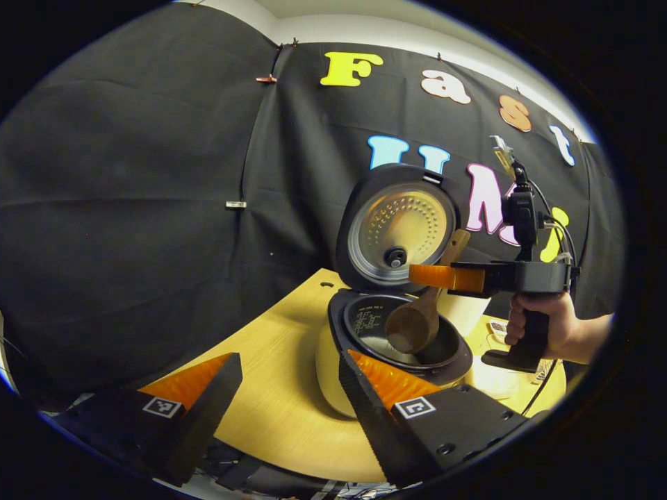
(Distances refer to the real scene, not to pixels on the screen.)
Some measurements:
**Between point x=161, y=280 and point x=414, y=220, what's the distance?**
The direct distance between point x=161, y=280 and point x=414, y=220 works out to 76.6 centimeters.

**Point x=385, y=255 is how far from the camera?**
Looking through the camera, point x=385, y=255 is about 40.1 centimeters away.

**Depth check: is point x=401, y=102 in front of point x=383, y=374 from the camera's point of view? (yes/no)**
No.

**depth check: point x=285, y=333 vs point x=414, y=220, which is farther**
Of the two, point x=285, y=333 and point x=414, y=220, the farther is point x=285, y=333.

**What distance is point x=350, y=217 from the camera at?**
Relative to the camera, point x=350, y=217 sits at a depth of 34.2 centimeters.

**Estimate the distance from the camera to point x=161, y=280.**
Point x=161, y=280 has a depth from the camera of 57.6 centimeters.

